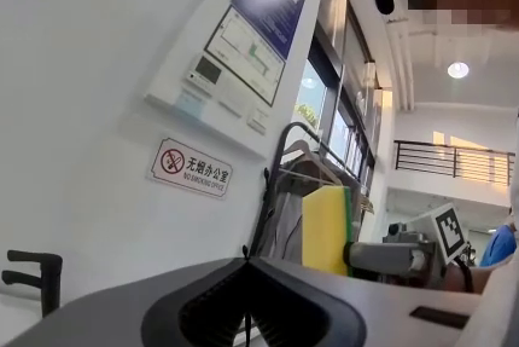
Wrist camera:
would the no-smoking sign be more than 20 centimetres across
Write 1 for yes and 0 for no.
0

Can you tell how far the sponge is from the camera? (in cm) Number only.
17.6

